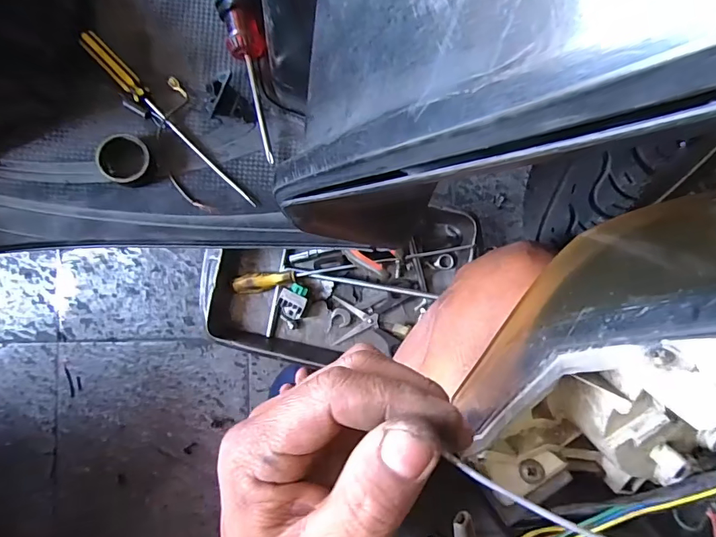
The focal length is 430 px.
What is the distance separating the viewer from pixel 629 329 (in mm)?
154

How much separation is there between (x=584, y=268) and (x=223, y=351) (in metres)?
0.54

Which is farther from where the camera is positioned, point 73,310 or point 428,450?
point 73,310

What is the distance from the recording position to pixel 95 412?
64.4 cm

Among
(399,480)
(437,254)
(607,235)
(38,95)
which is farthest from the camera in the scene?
(437,254)

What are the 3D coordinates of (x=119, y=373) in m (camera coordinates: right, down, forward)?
(-0.352, 0.155, 0.639)

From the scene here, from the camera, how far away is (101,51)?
345 millimetres

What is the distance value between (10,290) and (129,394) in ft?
0.82

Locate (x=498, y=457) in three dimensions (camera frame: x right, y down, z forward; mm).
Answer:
(71, 95, 217)

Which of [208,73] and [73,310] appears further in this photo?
[73,310]

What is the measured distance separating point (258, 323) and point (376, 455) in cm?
51.2

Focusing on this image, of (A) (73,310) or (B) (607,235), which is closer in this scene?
(B) (607,235)

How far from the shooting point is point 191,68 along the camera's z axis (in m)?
0.36

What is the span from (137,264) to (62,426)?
26.6cm

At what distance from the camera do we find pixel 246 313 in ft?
2.04

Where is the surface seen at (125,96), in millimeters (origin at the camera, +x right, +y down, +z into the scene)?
(-187, -139, 349)

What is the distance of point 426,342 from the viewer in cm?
32.1

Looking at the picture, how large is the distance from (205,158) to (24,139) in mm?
141

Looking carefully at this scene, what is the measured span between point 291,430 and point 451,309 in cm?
18.4

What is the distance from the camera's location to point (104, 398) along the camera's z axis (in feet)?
2.12

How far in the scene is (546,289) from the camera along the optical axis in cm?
20.7

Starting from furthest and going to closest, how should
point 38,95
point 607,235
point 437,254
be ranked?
point 437,254
point 38,95
point 607,235

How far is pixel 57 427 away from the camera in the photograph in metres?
0.64
